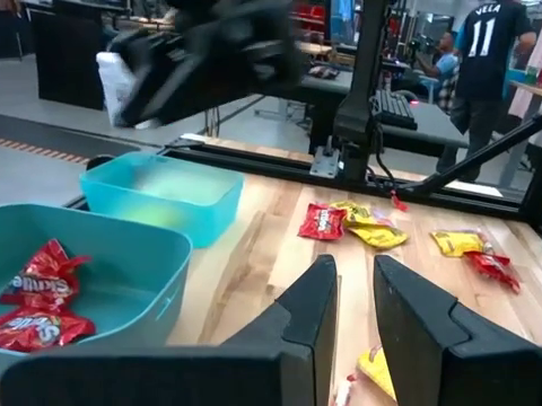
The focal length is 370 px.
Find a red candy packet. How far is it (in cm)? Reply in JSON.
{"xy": [321, 227], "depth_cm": 54.8}
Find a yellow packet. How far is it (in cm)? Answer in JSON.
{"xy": [463, 241], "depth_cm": 57.8}
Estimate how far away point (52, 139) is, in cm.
290.8
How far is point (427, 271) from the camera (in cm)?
51.1
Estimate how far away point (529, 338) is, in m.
0.42
